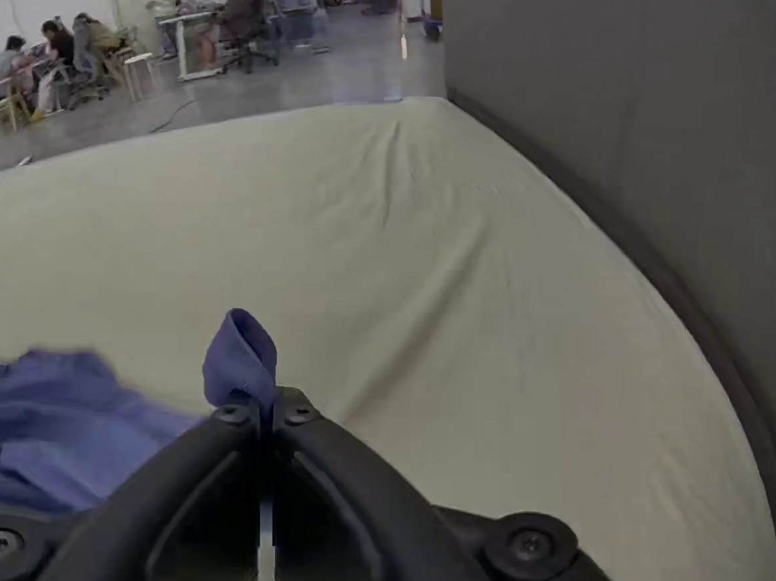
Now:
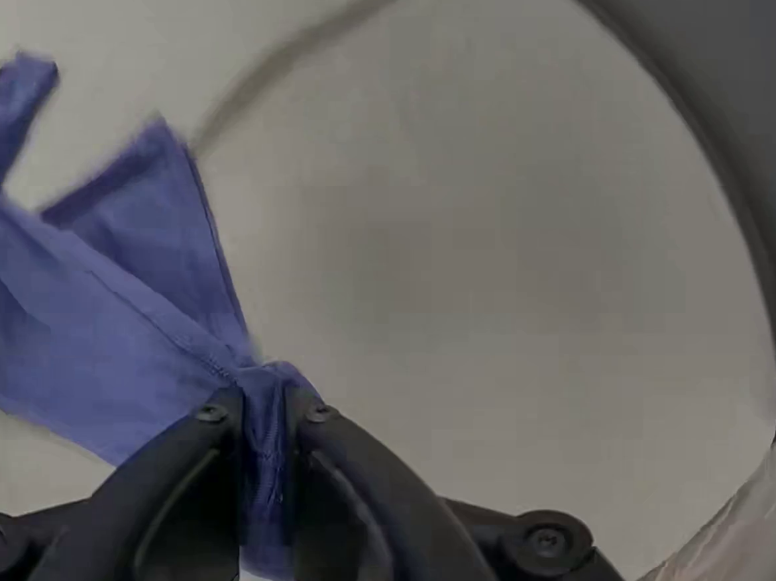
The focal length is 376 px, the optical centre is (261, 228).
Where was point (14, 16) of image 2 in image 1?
[36, 255]
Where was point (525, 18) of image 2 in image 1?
[572, 298]
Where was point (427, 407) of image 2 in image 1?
out of view
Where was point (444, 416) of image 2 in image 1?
out of view
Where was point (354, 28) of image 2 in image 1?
[408, 370]
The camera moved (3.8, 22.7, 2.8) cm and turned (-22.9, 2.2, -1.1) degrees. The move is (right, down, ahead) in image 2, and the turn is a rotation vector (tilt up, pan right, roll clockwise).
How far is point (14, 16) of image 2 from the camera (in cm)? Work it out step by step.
In image 1: (36, 255)
Lens distortion: too large to triangulate
Depth ~ 59.5 cm
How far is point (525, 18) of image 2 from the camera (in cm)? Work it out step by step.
In image 1: (572, 298)
Lens distortion: too large to triangulate
Depth ~ 37.7 cm
